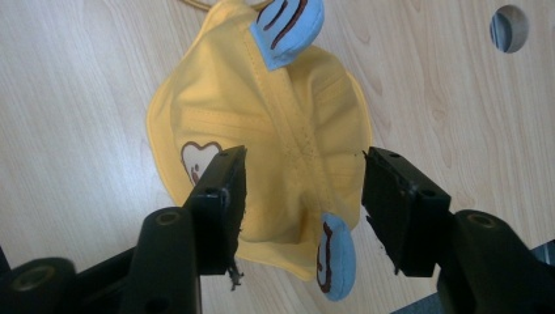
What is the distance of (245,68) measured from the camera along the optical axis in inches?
5.81

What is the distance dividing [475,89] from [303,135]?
0.893 ft

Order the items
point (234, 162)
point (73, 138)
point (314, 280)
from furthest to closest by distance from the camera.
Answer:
point (314, 280) → point (73, 138) → point (234, 162)

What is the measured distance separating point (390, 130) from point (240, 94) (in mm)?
182

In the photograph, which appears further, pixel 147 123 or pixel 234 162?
pixel 147 123

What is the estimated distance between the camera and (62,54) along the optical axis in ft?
0.73

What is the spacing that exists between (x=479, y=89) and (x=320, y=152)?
268 mm

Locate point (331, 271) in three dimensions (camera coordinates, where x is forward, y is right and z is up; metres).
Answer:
(0.130, 0.025, -0.053)

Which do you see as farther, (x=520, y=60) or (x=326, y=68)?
(x=520, y=60)

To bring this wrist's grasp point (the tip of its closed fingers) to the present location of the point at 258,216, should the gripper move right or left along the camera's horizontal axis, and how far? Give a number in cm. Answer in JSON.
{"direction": "left", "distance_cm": 1.9}

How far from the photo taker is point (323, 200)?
139 millimetres

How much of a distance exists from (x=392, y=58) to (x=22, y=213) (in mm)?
352

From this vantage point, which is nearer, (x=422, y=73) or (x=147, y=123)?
(x=147, y=123)

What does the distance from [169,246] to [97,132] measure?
217 millimetres

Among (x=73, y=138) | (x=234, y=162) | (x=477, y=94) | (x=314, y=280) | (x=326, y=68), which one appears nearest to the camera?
(x=234, y=162)

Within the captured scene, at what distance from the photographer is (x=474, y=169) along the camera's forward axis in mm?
310

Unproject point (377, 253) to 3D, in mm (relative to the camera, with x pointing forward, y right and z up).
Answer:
(294, 104, -100)

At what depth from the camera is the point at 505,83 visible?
309mm

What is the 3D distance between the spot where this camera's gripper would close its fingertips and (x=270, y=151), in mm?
47

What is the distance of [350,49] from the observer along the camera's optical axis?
27.1 centimetres

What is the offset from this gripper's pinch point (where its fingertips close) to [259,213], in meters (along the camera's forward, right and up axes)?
(0.046, -0.018, -0.025)

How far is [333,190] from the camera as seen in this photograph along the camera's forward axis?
0.14m

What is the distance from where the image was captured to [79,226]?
235 millimetres

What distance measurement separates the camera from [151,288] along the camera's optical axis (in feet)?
0.16

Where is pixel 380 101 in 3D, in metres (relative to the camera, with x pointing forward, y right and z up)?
(0.281, 0.102, 0.055)

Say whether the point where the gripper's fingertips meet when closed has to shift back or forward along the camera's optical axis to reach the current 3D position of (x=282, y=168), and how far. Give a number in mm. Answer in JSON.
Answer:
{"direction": "forward", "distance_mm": 22}

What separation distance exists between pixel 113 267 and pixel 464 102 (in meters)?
0.34
